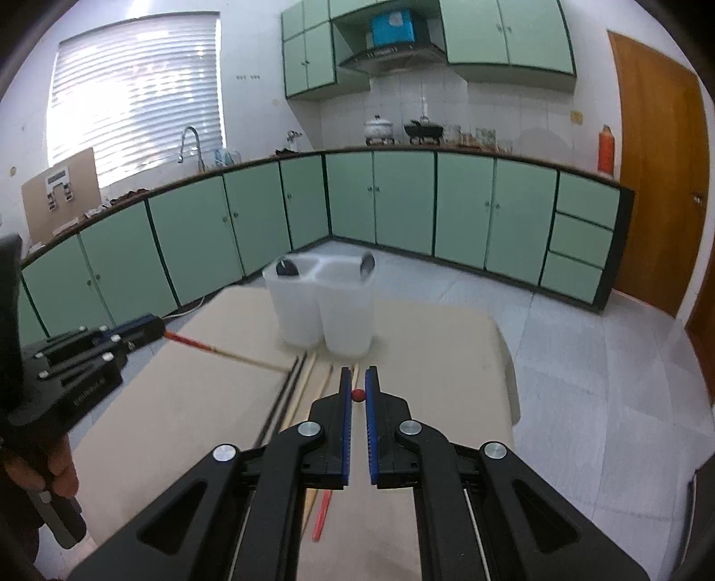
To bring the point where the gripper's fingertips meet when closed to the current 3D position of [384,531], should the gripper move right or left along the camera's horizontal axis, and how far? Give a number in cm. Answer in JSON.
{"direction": "right", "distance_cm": 2.2}

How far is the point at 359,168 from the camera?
177.5 cm

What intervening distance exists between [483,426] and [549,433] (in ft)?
2.377

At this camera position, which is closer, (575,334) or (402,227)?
(575,334)

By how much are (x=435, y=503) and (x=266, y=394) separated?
323 mm

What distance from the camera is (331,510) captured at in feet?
0.664

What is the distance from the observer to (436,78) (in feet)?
4.913

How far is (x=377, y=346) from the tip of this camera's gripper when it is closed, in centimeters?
27.4

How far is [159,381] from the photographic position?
34.3 centimetres

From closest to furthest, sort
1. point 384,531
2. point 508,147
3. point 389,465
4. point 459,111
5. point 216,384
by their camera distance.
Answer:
point 389,465, point 384,531, point 216,384, point 508,147, point 459,111

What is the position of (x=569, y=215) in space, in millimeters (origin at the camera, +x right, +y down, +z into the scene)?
(1101, -462, 1058)

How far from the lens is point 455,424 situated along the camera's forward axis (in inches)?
10.79

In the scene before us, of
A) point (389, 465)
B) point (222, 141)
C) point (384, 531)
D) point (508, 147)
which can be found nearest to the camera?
point (389, 465)

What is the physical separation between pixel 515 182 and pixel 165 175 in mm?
2226

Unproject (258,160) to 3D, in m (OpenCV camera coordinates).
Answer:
(-0.633, -0.916, 1.496)

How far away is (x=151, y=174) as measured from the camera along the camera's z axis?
1342 millimetres

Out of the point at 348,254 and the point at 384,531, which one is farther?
the point at 348,254

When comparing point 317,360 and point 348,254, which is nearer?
point 317,360

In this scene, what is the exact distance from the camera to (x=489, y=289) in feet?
4.794

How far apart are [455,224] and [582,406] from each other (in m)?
1.224

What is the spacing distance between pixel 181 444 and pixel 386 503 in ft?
0.817

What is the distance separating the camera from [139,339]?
0.150m

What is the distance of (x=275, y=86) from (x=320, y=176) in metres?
1.061

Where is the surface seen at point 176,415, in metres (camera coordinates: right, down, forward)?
(-0.245, 0.150, 0.291)

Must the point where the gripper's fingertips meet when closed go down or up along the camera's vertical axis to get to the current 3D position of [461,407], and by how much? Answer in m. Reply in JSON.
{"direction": "down", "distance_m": 0.086}

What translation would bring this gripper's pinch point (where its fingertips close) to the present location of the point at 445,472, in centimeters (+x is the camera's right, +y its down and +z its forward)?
(2.0, 0.4, -7.4)

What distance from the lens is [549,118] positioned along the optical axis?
1.169m
